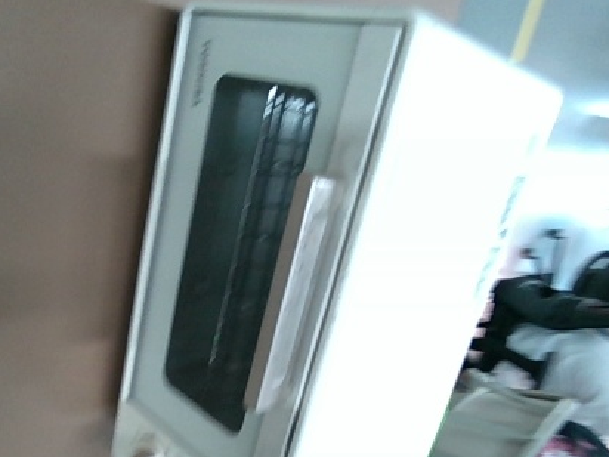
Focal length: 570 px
At its longest, the handle at pixel (305, 229) measures roughly 13.1 cm.
Along the camera's viewing axis, the handle at pixel (305, 229) is 28.9 cm out.
